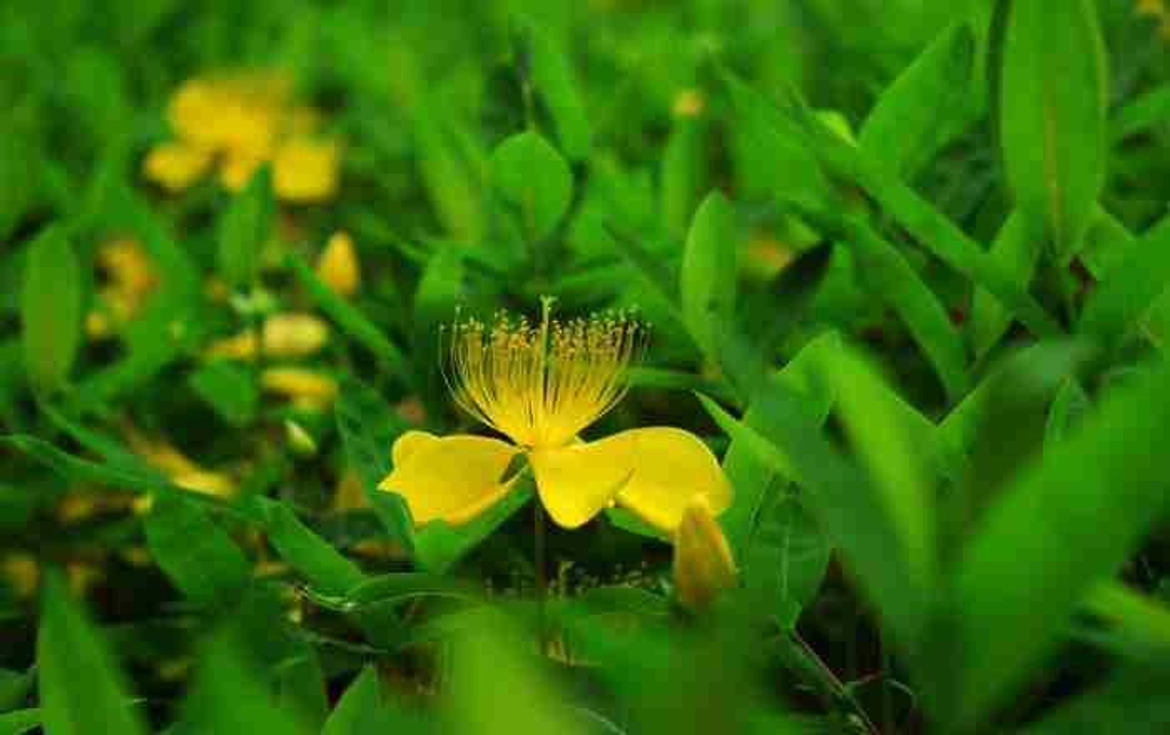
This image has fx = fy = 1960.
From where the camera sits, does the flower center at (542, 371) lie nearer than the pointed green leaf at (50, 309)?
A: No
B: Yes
B
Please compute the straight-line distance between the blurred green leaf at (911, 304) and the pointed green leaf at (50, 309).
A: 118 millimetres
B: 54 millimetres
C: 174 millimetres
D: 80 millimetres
C
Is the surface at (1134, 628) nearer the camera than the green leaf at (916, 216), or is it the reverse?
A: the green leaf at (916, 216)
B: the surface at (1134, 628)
B
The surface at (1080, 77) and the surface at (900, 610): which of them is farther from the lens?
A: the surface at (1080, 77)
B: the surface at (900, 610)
A
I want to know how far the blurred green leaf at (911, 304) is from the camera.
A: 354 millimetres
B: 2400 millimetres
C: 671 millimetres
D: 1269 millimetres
A
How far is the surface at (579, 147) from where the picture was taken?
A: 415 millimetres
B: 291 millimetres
A
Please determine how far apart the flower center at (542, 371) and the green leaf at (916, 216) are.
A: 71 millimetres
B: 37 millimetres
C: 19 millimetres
A
